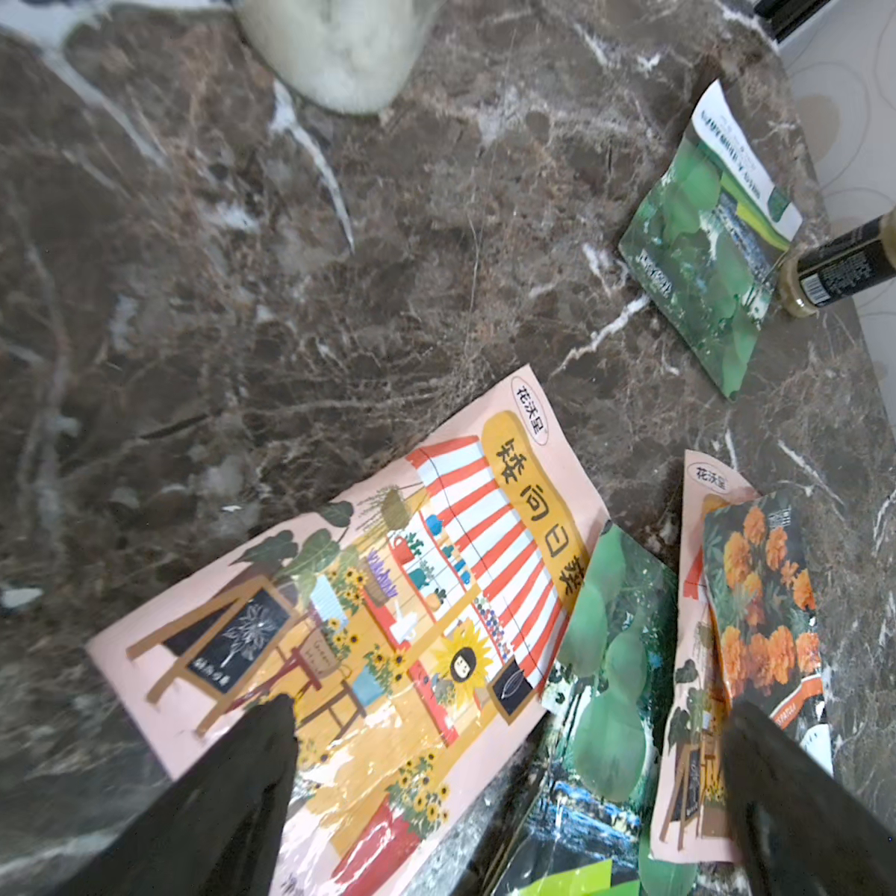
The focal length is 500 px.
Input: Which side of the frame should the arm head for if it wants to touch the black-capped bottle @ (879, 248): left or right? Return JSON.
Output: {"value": "right"}
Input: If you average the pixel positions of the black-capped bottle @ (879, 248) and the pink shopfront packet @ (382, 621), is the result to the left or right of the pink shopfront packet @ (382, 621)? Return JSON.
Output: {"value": "right"}
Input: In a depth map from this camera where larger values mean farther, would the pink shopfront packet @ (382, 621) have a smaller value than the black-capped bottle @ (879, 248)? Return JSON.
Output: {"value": "yes"}
